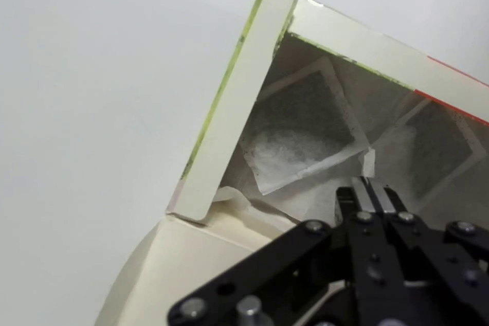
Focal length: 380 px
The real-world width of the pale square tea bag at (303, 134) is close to 8 cm.
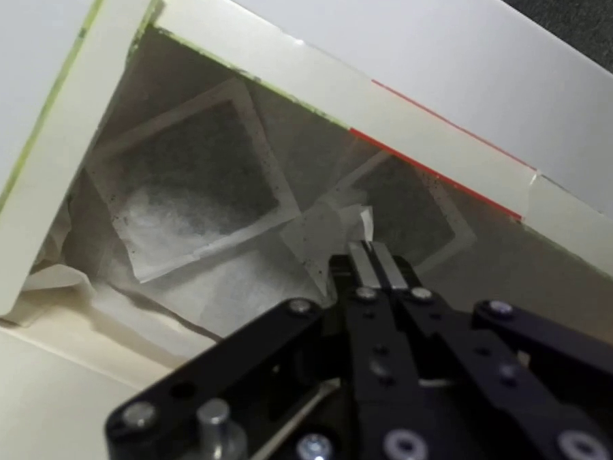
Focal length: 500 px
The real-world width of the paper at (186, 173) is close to 8 cm.
